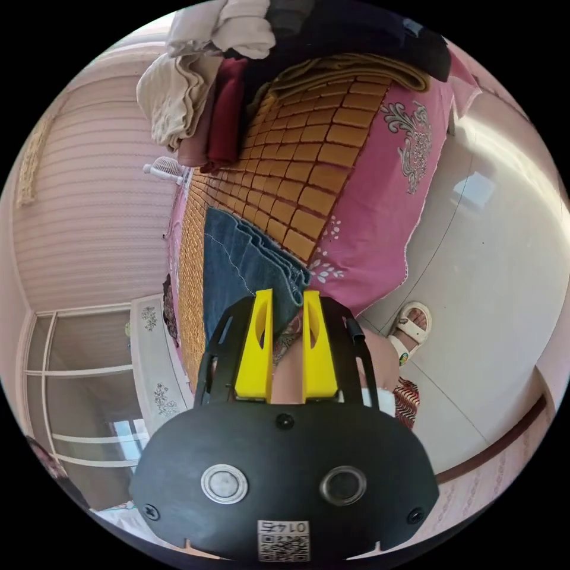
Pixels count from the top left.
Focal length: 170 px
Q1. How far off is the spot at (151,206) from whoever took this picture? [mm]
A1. 1182 mm.

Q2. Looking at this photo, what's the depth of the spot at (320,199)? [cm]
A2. 12.8 cm.

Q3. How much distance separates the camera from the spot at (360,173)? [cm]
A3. 10.8 cm.

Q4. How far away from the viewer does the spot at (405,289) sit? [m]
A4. 0.455 m.

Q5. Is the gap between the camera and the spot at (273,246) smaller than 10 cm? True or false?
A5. False.

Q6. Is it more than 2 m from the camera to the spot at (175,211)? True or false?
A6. False.

